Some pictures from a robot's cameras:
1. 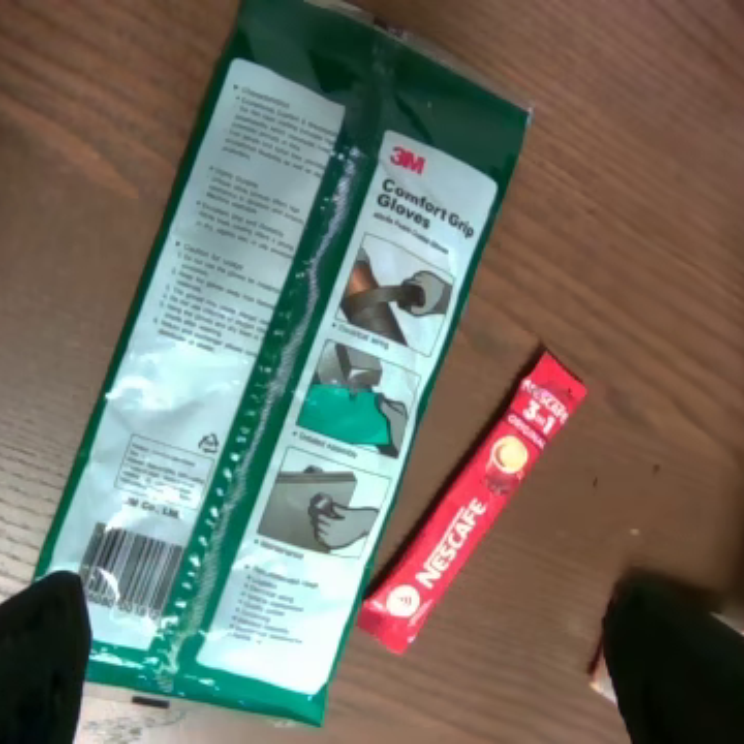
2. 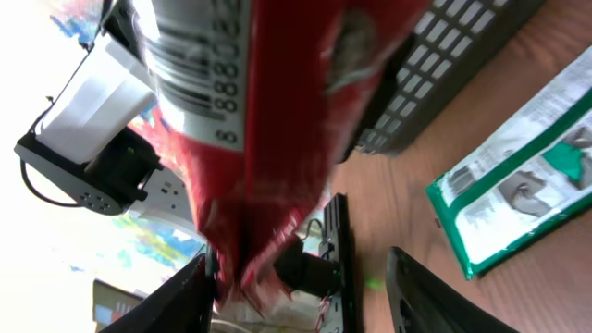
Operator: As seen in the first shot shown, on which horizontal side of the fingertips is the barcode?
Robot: left
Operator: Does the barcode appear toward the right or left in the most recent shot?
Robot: right
